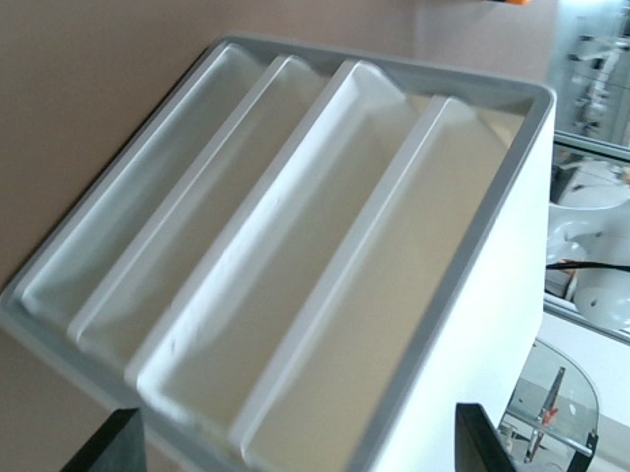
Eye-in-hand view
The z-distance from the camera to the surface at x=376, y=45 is 0.663 m.
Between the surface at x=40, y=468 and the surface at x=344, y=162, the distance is 0.364 m.
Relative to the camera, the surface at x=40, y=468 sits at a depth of 0.456 m.
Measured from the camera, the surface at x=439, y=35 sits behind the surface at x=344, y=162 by 0.425 m.
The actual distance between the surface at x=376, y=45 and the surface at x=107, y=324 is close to 0.487 m.
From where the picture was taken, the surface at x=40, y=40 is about 0.340 m away.
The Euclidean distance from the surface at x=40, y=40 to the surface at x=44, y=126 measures 0.057 m.
